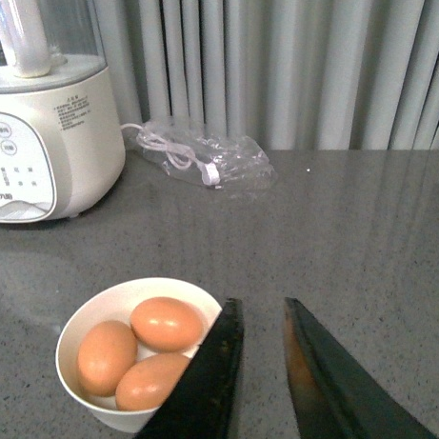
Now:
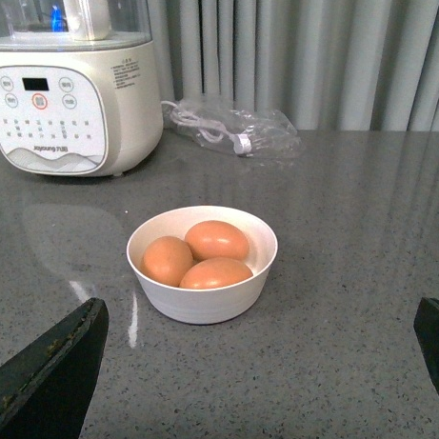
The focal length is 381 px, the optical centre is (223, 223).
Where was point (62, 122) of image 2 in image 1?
[3, 169]
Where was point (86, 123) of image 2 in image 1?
[29, 169]
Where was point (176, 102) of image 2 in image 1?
[142, 124]
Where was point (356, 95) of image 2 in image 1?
[334, 113]
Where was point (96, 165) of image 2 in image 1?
[45, 212]
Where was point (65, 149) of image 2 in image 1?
[9, 196]
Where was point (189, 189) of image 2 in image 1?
[149, 233]
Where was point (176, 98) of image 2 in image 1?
[142, 119]
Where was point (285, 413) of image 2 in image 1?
out of view
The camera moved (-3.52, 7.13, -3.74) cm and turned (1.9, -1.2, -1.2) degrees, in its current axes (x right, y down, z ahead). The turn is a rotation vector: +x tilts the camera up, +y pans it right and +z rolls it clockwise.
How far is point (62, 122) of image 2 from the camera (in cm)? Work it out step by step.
Match in image 1: (3, 169)
Lens distortion: small
Without the rotation = (3, 169) rotated by (-1.9, 1.2, 1.2) degrees = (15, 178)
Disparity in y = 178 - 122 = 56 px
Pixels from centre = 178 - 223 = -45 px
Depth = (focal length * move down - pixels from centre * move ahead) / disparity = (381 * 7.13 - (-45) * (-3.74)) / 56 = (2716.53 - 168.3) / 56 = 2548.23 / 56 = 45.5 cm
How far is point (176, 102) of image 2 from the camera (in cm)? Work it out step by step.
Match in image 1: (142, 124)
Lens distortion: small
Without the rotation = (142, 124) rotated by (-1.9, 1.2, 1.2) degrees = (153, 136)
Disparity in y = 136 - 102 = 34 px
Pixels from centre = 136 - 223 = -87 px
Depth = (focal length * move down - pixels from centre * move ahead) / disparity = (381 * 7.13 - (-87) * (-3.74)) / 34 = (2716.53 - 325.38) / 34 = 2391.15 / 34 = 70.3 cm
